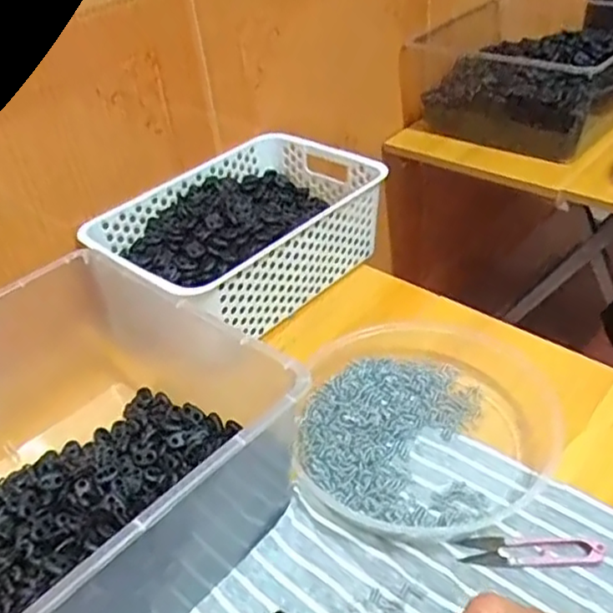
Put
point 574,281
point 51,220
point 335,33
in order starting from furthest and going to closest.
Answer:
point 574,281 > point 335,33 > point 51,220

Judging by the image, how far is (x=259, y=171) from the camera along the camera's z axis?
877mm

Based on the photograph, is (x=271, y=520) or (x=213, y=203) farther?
(x=213, y=203)

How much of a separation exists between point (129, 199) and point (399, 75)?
0.523 metres

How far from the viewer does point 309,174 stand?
0.854 meters

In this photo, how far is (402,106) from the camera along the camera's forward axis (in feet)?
3.573

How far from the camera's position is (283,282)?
693 mm

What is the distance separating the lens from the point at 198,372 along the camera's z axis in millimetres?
637

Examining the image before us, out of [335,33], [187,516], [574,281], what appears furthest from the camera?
[574,281]

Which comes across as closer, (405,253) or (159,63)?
(159,63)

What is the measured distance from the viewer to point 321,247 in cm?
71.6

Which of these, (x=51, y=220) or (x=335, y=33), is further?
(x=335, y=33)

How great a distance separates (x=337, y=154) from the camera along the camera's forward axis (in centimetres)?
80.4

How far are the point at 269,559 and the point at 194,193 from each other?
0.459 metres

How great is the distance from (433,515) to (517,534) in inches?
2.48

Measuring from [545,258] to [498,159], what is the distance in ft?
0.971

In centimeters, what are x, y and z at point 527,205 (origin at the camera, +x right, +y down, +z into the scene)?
(36.8, -16.9, 108.9)

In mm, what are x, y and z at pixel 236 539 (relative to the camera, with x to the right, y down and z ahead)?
(-54, 181, 506)

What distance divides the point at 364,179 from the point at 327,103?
35.3 centimetres

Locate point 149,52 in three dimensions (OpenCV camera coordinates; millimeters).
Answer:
(-166, -270, 694)

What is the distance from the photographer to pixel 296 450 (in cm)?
56.7

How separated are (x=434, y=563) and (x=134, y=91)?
553mm

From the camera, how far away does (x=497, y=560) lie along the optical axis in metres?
0.481
